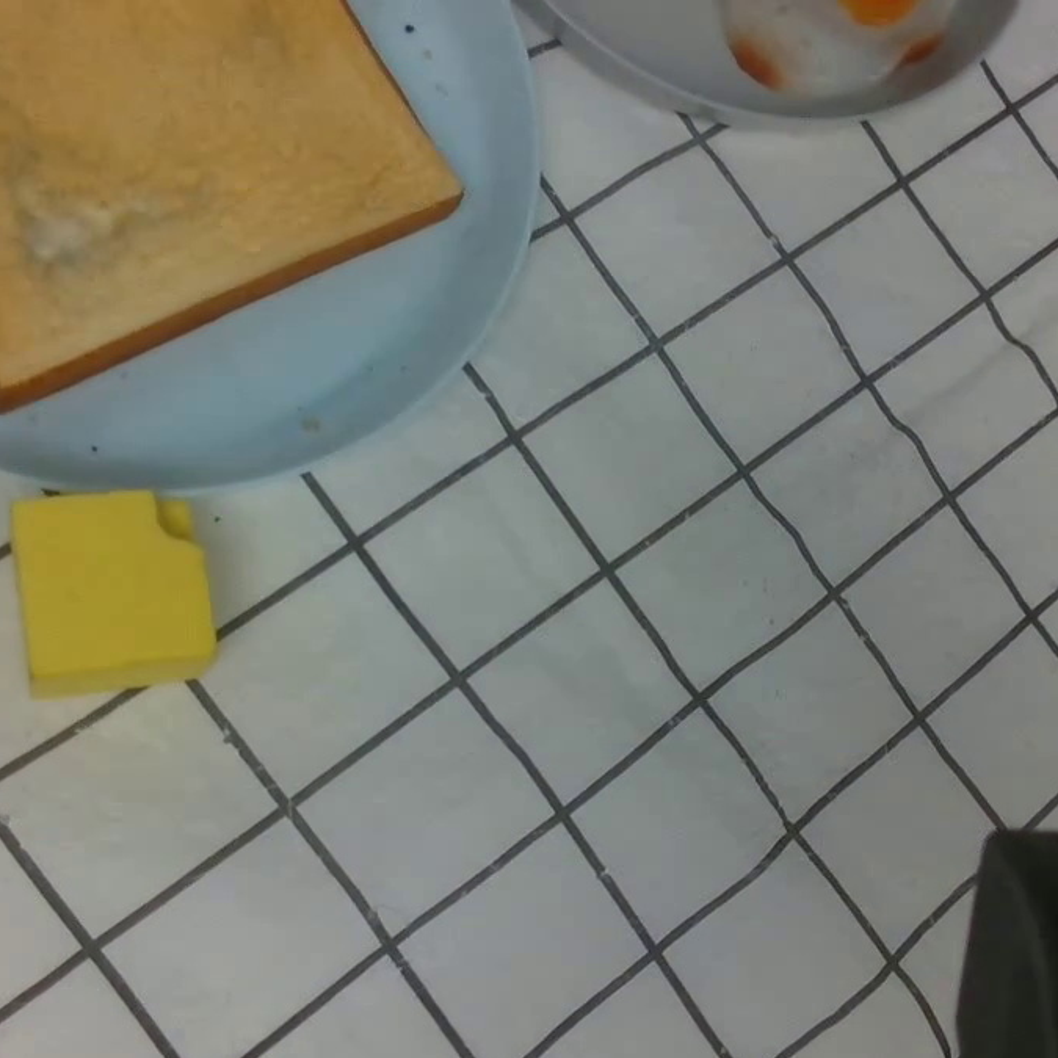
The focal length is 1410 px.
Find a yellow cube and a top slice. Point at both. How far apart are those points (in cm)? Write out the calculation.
Yellow cube: at (107, 554), depth: about 28.5 cm
Top slice: at (135, 154), depth: about 32.0 cm
Offset across the image: about 9.1 cm
Depth offset = 32.0 - 28.5 = 3.5 cm
Distance = sqrt(offset across the image^2 + depth offset^2) = sqrt(9.1^2 + 3.5^2) = 9.7 cm
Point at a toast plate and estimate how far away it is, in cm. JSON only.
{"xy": [226, 409], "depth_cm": 33.6}
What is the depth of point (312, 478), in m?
0.339
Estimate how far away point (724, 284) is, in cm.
39.2
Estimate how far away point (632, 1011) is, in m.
0.333
